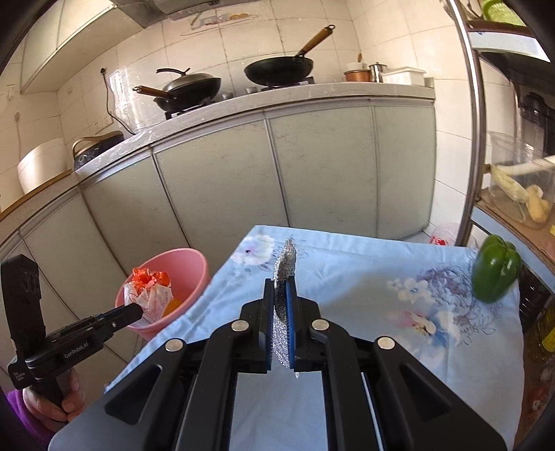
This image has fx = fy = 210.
What margin of depth does the point at (454,228) have over the point at (220,308), in inches? Answer: The point at (454,228) is 16.6 inches farther back.
please estimate depth for the point at (276,138)
Use inches. Answer: It's roughly 25.7 inches from the lens.
Between the point at (380,273) and the point at (404,137), which is nearer the lens? Answer: Going with the point at (380,273).
Does the point at (246,196) lie beyond 60 inches of the camera? Answer: no
